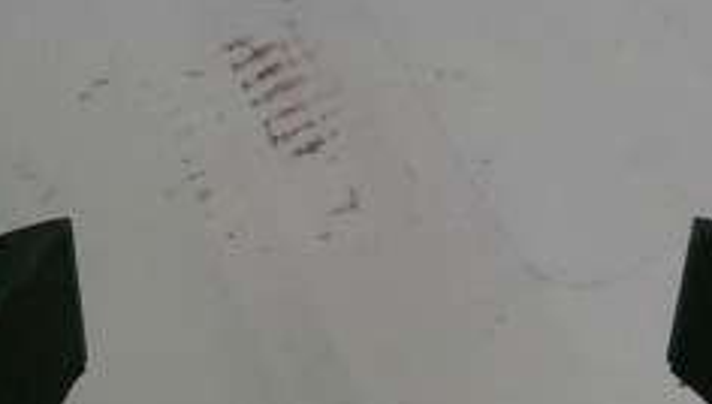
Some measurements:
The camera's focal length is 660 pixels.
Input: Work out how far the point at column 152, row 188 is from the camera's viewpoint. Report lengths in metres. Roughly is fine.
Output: Roughly 0.29 metres.
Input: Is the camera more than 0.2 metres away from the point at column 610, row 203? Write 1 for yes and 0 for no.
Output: 1
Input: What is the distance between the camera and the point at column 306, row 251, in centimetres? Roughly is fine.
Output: Roughly 29 centimetres.
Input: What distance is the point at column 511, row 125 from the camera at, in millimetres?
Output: Roughly 331 millimetres.
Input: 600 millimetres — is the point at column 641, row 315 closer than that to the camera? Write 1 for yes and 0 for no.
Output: 1
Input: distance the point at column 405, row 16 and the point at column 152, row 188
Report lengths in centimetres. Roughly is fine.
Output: Roughly 16 centimetres.
